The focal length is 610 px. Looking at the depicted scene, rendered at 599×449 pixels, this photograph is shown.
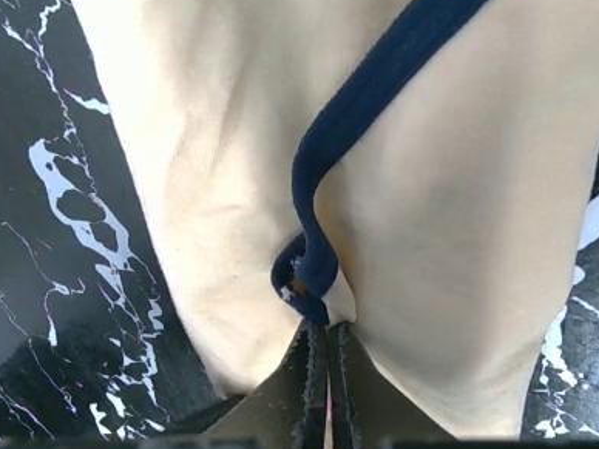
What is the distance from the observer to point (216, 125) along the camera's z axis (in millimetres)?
126

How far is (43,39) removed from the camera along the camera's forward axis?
0.145 metres

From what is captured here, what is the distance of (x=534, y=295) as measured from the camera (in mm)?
115

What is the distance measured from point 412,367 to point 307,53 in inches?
2.79

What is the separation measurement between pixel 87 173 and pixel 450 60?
0.106 meters

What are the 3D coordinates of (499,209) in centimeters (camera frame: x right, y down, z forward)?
(3.6, -0.3, 10.7)

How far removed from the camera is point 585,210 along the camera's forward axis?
109 mm

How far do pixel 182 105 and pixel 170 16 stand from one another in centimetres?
1.8

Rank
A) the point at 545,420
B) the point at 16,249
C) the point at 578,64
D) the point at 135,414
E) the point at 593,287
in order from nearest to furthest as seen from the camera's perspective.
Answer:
1. the point at 578,64
2. the point at 593,287
3. the point at 545,420
4. the point at 16,249
5. the point at 135,414

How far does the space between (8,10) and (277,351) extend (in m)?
0.103

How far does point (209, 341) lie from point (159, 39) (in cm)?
8.2

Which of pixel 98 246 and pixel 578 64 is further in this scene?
pixel 98 246

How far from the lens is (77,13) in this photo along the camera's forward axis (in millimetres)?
129

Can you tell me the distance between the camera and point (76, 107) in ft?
0.504

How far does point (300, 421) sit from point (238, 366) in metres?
0.087

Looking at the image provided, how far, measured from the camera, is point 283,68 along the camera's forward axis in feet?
0.379

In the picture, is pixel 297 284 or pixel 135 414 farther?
pixel 135 414

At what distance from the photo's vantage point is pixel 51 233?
19.0cm

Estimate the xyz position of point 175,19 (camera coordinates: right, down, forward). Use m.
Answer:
(-0.023, -0.038, 0.117)

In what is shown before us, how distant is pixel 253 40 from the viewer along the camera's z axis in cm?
11.5

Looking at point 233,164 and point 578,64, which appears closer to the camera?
point 578,64

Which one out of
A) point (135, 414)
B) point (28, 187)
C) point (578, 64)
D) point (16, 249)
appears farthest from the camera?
point (135, 414)

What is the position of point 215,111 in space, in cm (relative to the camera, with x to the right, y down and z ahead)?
(-1.7, -2.3, 12.5)
